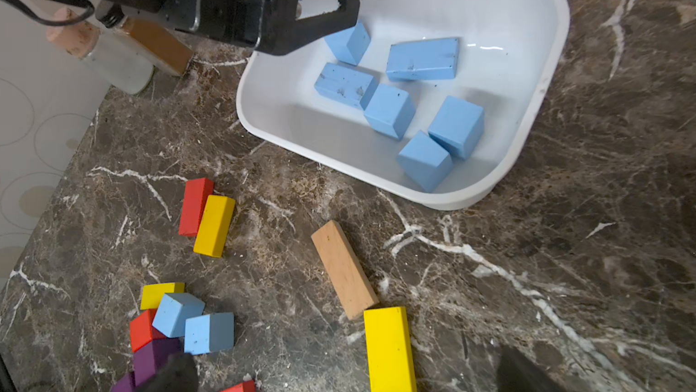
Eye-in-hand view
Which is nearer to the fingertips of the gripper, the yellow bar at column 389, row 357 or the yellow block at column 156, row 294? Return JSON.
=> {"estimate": "yellow bar"}
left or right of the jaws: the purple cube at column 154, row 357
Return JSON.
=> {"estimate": "left"}
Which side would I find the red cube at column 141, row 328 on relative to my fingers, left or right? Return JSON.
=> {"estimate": "left"}
